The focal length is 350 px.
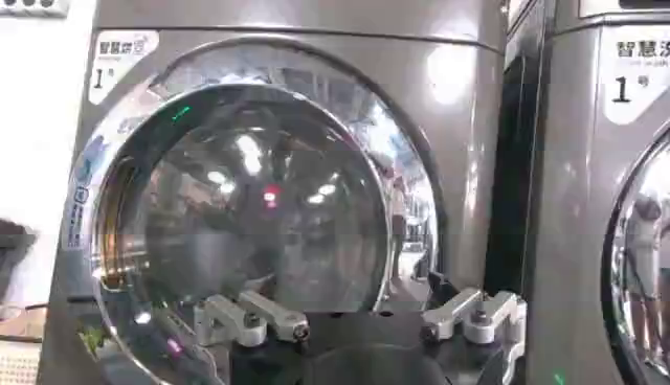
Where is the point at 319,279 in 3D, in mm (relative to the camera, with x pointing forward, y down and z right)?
(522, 121, -29)

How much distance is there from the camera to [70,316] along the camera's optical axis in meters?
0.51

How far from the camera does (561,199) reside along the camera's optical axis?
1.579ft

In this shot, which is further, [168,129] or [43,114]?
[43,114]

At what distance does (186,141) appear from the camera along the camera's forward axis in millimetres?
553

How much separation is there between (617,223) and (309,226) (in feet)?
1.37

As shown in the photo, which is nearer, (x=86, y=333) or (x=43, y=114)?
(x=86, y=333)

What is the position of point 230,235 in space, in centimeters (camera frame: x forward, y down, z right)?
(53.8, 5.7, -16.8)

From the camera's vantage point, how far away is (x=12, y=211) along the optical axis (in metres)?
1.55

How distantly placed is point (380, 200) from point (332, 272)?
13.1 cm

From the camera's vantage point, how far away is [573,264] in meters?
0.47

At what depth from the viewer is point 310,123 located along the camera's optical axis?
525mm

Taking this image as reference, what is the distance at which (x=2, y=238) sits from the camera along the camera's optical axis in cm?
147.9

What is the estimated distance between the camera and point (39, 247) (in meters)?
1.52

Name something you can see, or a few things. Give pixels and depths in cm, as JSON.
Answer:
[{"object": "dryer door", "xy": [251, 210], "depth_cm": 53.2}]

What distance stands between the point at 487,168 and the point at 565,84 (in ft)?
0.53

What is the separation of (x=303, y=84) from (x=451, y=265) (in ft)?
1.11
